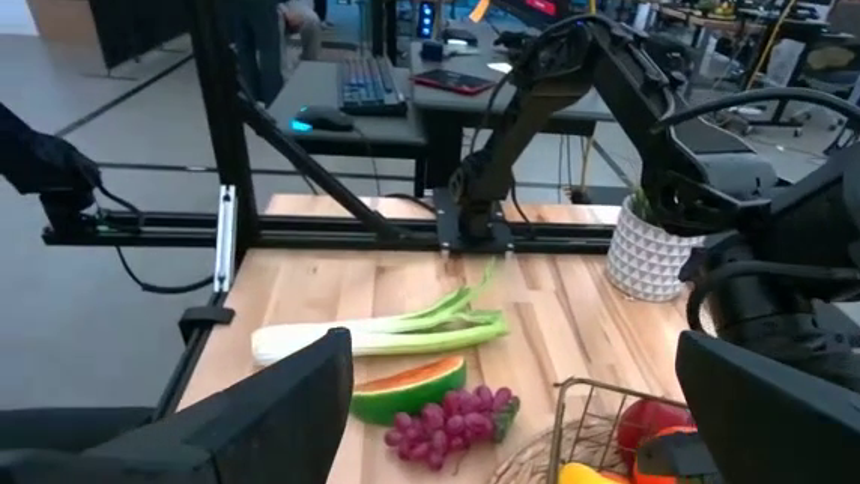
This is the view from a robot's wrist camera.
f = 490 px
### To fix the centring error on the red apple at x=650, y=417, should the camera be rotated left or right?
right

### In the camera image, with column numbers increasing rightward, does the red apple have a larger or smaller column number than the gripper?
larger

